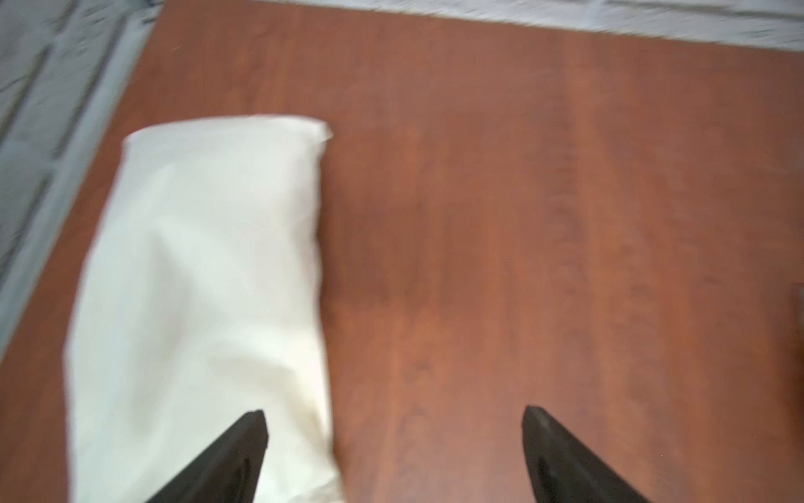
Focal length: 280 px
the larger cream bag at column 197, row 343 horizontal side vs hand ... left
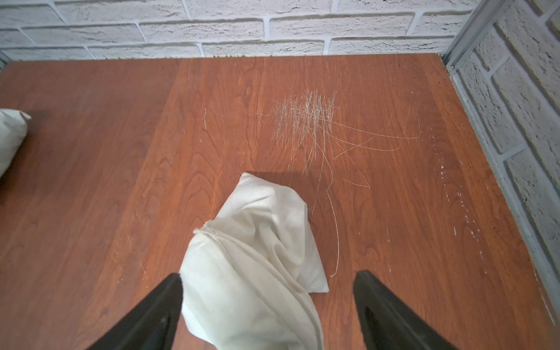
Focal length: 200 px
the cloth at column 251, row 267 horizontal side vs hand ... left
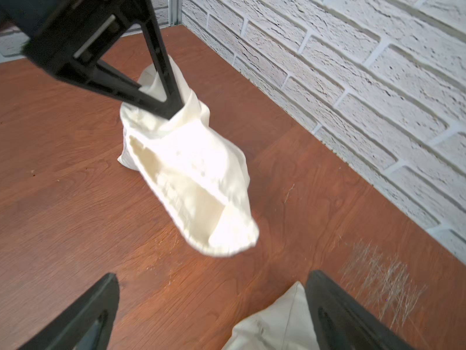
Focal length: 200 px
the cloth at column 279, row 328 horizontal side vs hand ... right
